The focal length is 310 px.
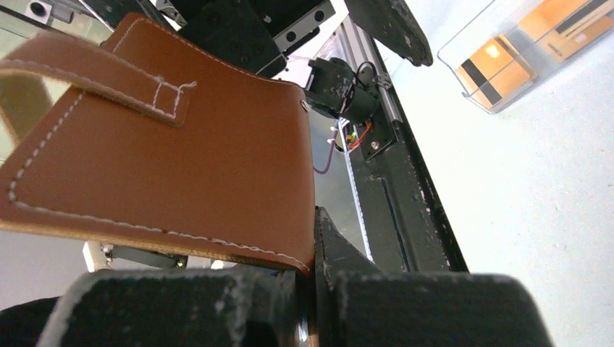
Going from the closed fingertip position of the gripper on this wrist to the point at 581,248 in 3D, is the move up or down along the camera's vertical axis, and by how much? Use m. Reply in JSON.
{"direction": "down", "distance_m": 0.053}

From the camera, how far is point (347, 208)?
1.875 feet

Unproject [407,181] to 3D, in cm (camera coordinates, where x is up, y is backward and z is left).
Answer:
(-1.1, -47.8, -15.0)

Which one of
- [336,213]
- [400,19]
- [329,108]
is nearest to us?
[400,19]

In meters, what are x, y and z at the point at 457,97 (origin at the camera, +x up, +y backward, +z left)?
(0.112, -0.447, -0.214)

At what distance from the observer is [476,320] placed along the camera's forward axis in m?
0.031

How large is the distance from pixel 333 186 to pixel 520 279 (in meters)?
0.358

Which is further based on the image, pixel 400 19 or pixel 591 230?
pixel 591 230

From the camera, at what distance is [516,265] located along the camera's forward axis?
331 millimetres

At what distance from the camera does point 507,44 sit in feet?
1.272

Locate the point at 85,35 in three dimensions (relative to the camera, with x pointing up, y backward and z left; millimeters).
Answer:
(318, -701, 509)

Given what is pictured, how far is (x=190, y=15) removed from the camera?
166 millimetres

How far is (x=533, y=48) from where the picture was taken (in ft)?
1.213

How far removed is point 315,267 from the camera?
0.262 ft

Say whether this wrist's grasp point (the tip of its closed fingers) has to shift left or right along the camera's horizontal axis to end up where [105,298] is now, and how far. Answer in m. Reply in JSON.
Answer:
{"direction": "left", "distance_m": 0.021}

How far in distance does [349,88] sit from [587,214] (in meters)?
0.347

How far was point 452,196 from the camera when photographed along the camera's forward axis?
0.413 metres

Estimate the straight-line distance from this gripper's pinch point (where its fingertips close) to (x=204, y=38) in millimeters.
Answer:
106

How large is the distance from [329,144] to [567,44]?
0.416 m

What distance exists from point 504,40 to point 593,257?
0.889 ft

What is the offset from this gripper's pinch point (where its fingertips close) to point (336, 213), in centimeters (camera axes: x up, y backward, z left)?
(-5.7, -44.8, -5.2)

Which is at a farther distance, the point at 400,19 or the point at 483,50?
the point at 483,50

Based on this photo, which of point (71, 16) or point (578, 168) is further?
point (71, 16)

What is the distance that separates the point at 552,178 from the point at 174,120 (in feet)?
1.237

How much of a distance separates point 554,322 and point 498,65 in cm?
29.2

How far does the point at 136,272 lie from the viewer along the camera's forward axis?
34mm

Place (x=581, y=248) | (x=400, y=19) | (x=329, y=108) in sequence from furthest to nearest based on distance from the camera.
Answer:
(x=329, y=108) > (x=581, y=248) > (x=400, y=19)
